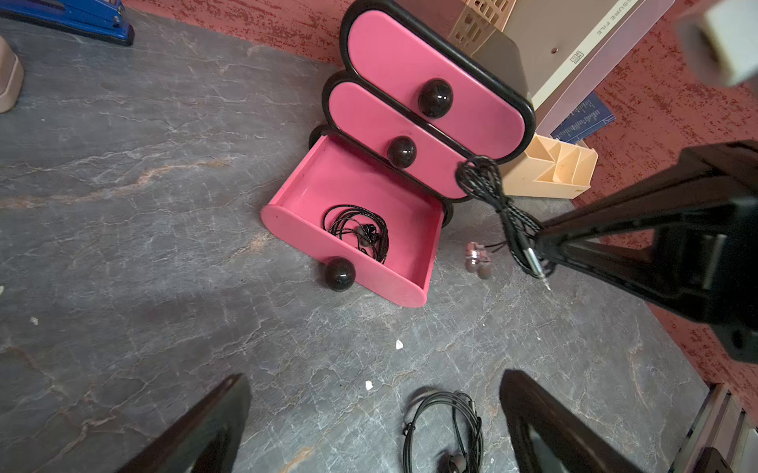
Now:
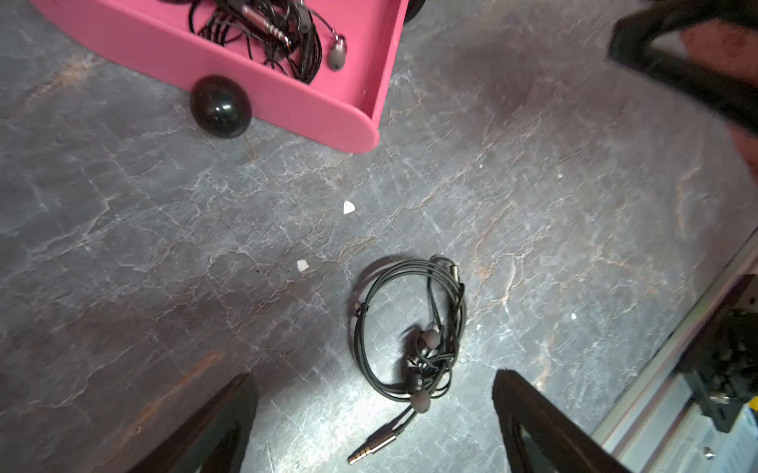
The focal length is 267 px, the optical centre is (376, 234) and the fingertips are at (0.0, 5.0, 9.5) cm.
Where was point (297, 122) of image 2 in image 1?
[375, 285]
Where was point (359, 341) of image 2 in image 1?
[408, 457]
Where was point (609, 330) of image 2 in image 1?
out of view
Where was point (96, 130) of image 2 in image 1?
[262, 276]
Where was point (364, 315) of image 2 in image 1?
[412, 434]
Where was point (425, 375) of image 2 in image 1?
out of view
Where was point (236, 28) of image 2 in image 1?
[346, 227]
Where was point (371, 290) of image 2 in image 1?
[417, 413]
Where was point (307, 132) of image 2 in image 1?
[379, 291]
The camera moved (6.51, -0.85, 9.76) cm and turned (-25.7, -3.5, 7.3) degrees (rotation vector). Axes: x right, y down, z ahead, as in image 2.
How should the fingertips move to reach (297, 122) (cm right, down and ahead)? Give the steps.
Match in image 1: (375, 285)
Lens distortion: small
With the camera's turn undone = (375, 285) rotated by (25.7, 3.5, -7.3) degrees = (390, 162)
Parallax in x = 390 - 297 = 93 px
Pixels from centre = 390 - 376 = 14 px
Depth = (focal length * move right - pixels from centre * move ahead) / parallax = (267 * 6.51 - 14 * 9.76) / 93 = (1738.17 - 136.64) / 93 = 1601.53 / 93 = 17.2 cm
Right of the camera: about -5.1 cm
Down from the camera: about -6.8 cm
Offset = (right, down, depth) - fingertips = (-5.1, -6.8, 17.2) - (0.0, 5.0, 9.5) = (-5.1, -11.8, 7.7) cm
Would the fingertips close on that exact spot? no
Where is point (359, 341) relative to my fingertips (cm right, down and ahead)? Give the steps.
Match in image 1: (408, 457)
Lens distortion: small
With the camera's turn undone = (408, 457) rotated by (25.7, 3.5, -7.3) degrees = (432, 298)
Parallax in x = 432 - 359 = 73 px
Pixels from centre = 432 - 376 = 56 px
Depth = (focal length * move right - pixels from centre * move ahead) / parallax = (267 * 6.51 - 56 * 9.76) / 73 = (1738.17 - 546.56) / 73 = 1191.61 / 73 = 16.3 cm
Right of the camera: about -1.0 cm
Down from the camera: about 6.1 cm
Offset = (right, down, depth) - fingertips = (-1.0, 6.1, 16.3) - (0.0, 5.0, 9.5) = (-1.0, 1.1, 6.8) cm
Would the fingertips close on that exact spot? no
